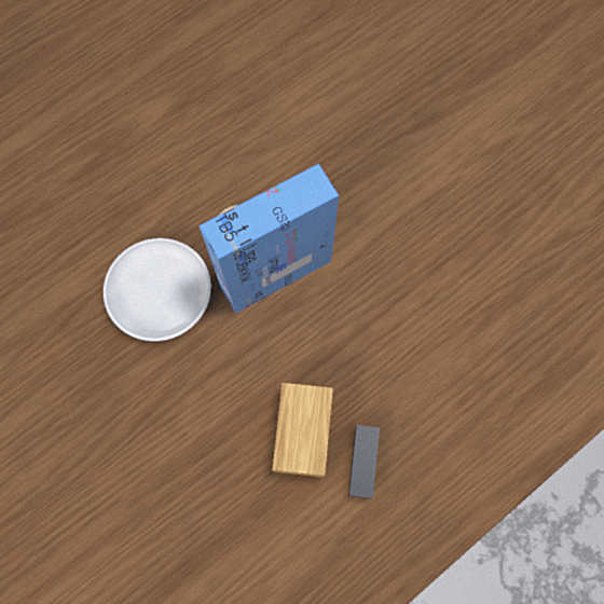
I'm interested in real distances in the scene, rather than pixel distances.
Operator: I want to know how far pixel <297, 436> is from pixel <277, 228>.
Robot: 0.203 m
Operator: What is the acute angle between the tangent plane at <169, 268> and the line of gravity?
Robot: 90°
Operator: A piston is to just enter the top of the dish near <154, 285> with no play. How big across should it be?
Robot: 0.103 m
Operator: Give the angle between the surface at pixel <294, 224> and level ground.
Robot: 89°
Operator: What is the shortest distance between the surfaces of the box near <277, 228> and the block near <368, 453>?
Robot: 0.160 m
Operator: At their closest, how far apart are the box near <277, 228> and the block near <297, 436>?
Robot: 0.092 m
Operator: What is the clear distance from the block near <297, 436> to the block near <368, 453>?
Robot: 0.025 m
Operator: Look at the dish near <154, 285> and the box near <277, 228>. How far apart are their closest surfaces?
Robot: 0.009 m
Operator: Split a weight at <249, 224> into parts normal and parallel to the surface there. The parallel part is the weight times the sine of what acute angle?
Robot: 0°
